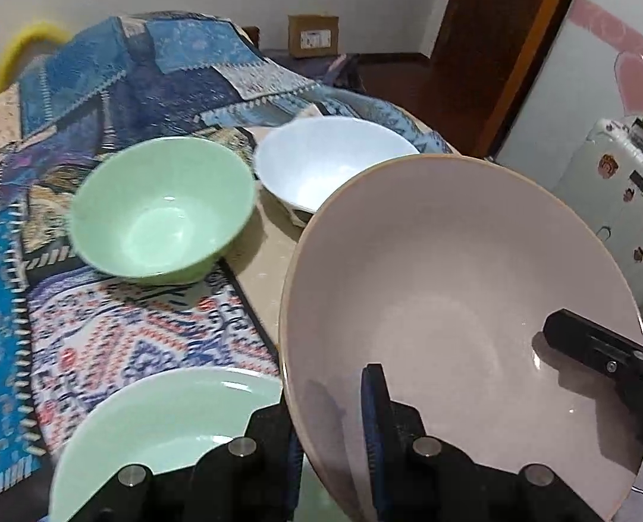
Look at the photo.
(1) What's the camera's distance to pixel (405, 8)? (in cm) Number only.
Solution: 172.2
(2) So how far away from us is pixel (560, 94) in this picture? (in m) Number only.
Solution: 0.936
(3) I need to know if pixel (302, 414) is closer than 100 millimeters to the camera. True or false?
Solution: true
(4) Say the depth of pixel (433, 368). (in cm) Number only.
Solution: 14.7
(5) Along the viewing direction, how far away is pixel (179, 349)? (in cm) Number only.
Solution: 21.8
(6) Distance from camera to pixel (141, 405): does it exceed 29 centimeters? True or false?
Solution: false
